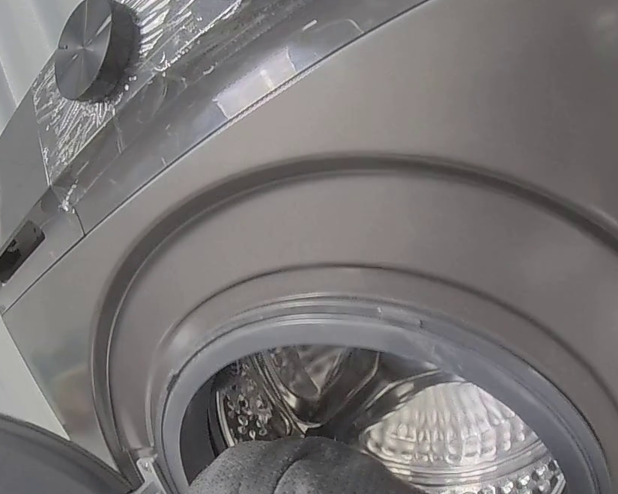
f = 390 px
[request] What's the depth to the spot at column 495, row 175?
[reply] 15 cm
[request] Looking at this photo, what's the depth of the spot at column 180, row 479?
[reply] 28 cm
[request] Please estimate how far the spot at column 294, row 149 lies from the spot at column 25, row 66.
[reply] 116 cm
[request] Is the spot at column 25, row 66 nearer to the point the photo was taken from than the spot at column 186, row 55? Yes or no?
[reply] no
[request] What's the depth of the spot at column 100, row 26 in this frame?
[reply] 18 cm
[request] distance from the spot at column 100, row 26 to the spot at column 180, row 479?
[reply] 33 cm
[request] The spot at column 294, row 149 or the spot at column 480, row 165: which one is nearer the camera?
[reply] the spot at column 480, row 165
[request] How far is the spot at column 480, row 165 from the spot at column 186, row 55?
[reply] 14 cm
